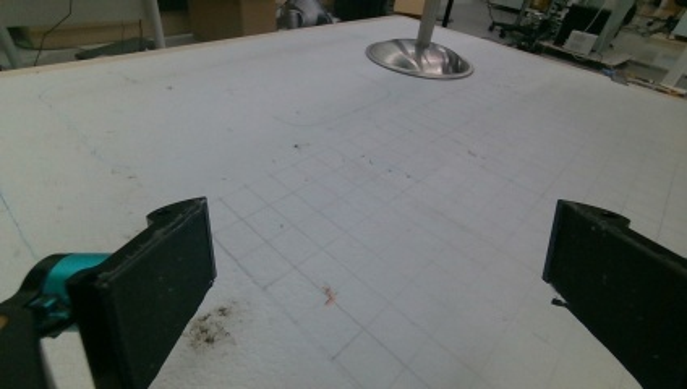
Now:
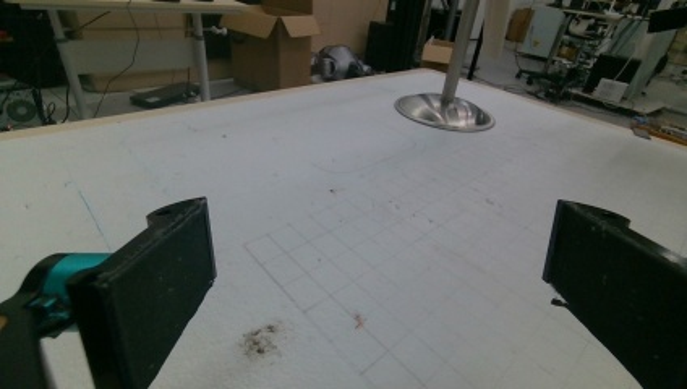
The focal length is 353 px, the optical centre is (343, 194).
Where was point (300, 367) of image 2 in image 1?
[259, 356]
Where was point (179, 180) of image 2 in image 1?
[112, 139]
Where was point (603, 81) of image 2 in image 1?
[574, 33]
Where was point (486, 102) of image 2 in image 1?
[464, 49]
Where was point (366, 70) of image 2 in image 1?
[336, 22]
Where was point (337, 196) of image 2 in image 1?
[303, 153]
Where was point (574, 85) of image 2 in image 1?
[545, 37]
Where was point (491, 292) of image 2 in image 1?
[478, 253]
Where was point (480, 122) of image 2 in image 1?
[458, 69]
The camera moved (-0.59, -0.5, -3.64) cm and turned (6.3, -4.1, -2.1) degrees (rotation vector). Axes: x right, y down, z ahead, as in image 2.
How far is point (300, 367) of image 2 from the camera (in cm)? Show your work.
In image 1: (259, 356)
Lens distortion: small
With the camera's turn undone = (259, 356) rotated by (-6.3, 4.1, 2.1) degrees = (274, 400)
Disparity in y = 400 - 367 = 33 px
Pixels from centre = 400 - 194 = 206 px
Depth = (focal length * move down - pixels from centre * move ahead) / disparity = (353 * (-0.5) - 206 * (-3.64)) / 33 = (-176.5 - (-749.84)) / 33 = 573.34 / 33 = 17.4 cm
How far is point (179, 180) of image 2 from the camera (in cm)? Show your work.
In image 1: (112, 139)
Lens distortion: small
With the camera's turn undone = (112, 139) rotated by (-6.3, 4.1, 2.1) degrees = (150, 172)
Disparity in x = 150 - 179 = -29 px
Pixels from centre = 150 - 343 = -193 px
Depth = (focal length * move right - pixels from centre * move ahead) / disparity = (353 * (-0.59) - (-193) * (-3.64)) / (-29) = (-208.27 - 702.52) / (-29) = -910.79 / (-29) = 31.4 cm
